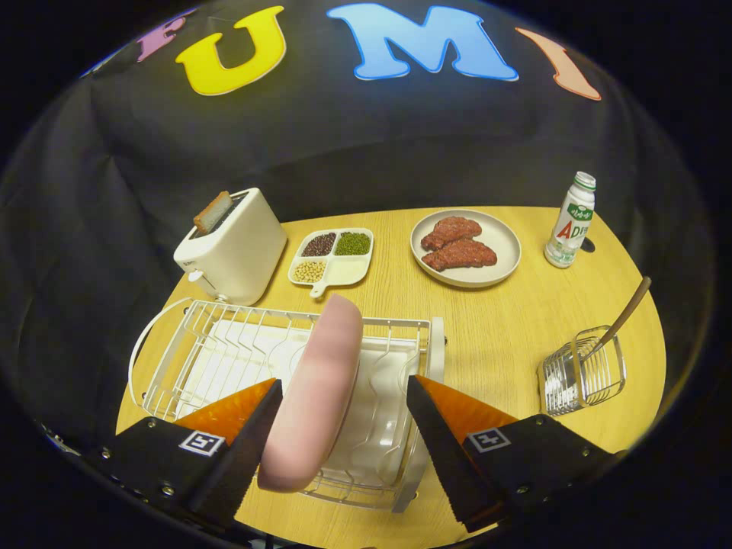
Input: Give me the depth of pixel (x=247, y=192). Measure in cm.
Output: 42.3 cm
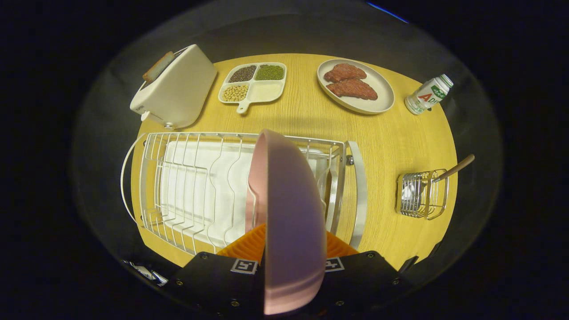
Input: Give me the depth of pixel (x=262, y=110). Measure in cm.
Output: 29.0 cm
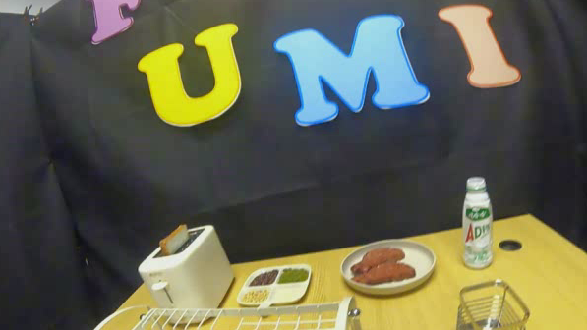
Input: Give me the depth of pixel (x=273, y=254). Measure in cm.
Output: 85.4 cm
